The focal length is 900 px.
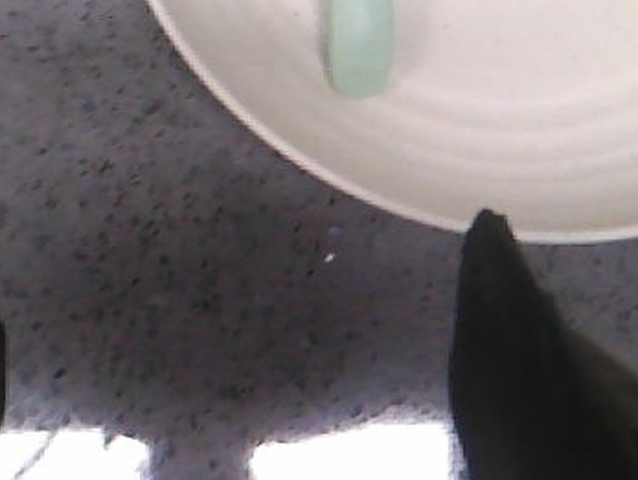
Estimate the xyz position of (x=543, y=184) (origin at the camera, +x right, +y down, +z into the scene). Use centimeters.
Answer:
(5.9, -1.5, 24.3)

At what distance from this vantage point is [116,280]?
23.9 cm

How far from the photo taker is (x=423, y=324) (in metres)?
0.25

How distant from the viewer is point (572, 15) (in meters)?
0.26

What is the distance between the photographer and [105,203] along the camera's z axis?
240 millimetres

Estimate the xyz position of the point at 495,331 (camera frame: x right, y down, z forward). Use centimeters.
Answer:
(1.9, 1.0, 10.4)

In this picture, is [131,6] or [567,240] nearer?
[567,240]

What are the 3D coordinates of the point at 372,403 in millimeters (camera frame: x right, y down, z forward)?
(14, 42, 245)

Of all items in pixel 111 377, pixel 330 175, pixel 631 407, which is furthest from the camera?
pixel 111 377

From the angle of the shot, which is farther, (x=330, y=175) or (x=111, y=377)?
(x=111, y=377)

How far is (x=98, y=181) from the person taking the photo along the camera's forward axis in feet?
0.79

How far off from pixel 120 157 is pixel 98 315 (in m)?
0.04

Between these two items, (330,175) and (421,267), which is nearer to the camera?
(330,175)

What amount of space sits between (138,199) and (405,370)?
0.08m

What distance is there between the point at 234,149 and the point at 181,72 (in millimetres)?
27

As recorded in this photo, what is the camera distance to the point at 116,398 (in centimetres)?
23.7

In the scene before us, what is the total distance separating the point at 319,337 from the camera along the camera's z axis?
0.24 m

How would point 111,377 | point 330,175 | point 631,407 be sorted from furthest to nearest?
point 111,377 → point 330,175 → point 631,407

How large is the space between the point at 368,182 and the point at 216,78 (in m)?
0.04

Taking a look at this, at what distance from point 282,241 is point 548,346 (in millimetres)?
156

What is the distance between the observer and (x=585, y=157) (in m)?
0.25

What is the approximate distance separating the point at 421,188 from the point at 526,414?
13.9cm

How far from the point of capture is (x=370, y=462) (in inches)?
9.58
